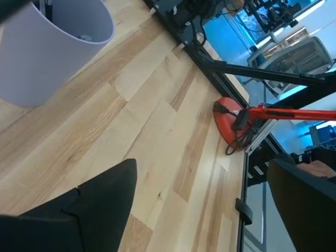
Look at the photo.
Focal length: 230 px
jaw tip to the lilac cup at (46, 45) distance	172 mm
